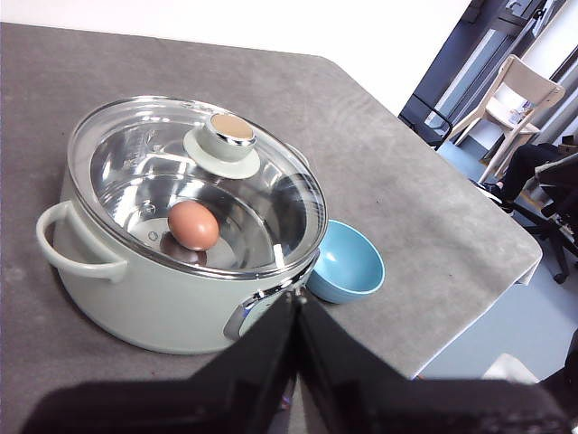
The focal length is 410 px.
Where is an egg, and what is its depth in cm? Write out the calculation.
Pixel: (193, 225)
Endpoints: (169, 226), (218, 226)
Apparent span = 218 - 169 = 49 px
Physical span ≈ 4.7 cm
Depth = focal length · physical span / apparent span = 410 · 4.7 / 49 = 39.3 cm
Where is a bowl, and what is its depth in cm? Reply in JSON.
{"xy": [348, 273], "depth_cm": 54.4}
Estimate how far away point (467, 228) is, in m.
0.81
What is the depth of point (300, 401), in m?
0.41
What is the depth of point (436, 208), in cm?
81.9
